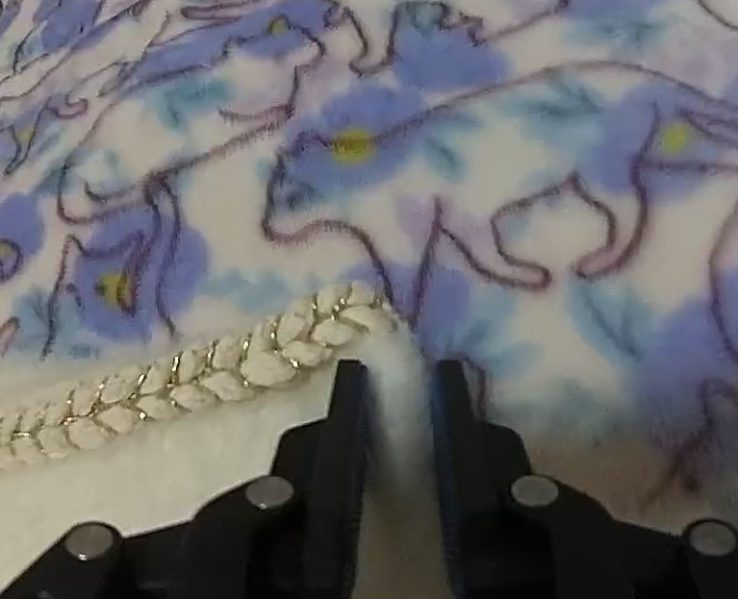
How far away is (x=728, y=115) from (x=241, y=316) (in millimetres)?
147

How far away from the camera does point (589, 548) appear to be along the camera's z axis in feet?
0.216

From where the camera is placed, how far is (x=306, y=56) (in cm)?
19.7

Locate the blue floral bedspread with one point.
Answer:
(588, 140)

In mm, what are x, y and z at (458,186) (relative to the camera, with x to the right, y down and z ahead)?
(24, -31, 157)

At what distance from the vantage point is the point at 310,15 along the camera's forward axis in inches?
8.17

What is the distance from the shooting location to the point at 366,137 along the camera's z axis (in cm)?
17.3

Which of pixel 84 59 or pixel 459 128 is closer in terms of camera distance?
pixel 459 128

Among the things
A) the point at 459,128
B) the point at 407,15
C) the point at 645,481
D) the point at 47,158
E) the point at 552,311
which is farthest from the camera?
the point at 47,158

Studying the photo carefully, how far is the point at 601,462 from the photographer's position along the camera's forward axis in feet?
0.381

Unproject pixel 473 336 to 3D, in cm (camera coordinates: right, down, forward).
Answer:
(2.5, 0.9, 13.9)

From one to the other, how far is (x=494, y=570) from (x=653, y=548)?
23mm

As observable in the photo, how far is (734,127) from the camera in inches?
5.30

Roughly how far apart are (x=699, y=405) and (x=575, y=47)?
11.5 centimetres

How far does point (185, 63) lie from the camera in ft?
0.711

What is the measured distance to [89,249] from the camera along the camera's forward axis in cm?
18.8

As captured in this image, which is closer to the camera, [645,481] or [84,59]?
[645,481]

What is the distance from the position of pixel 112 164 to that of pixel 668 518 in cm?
20.8
